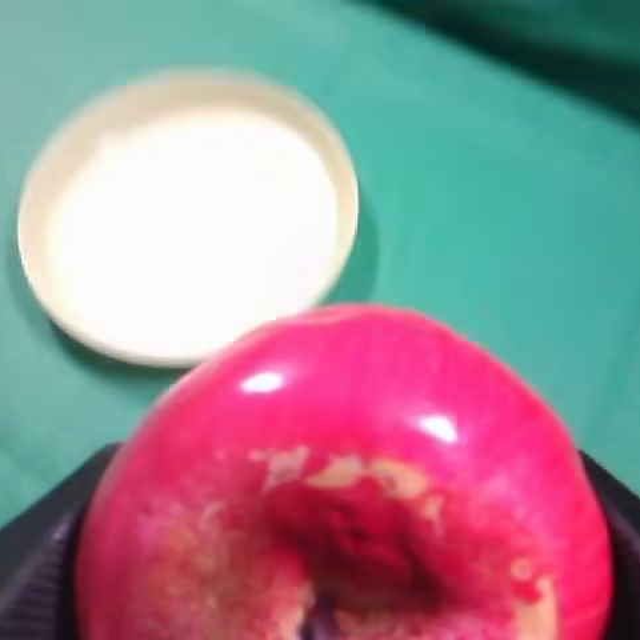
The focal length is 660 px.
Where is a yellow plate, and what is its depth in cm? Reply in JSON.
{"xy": [187, 215], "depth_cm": 38.6}
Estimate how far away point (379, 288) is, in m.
0.368
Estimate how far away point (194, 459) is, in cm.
7.7
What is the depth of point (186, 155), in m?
0.405
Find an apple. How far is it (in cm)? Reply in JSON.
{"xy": [347, 482], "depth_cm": 7.4}
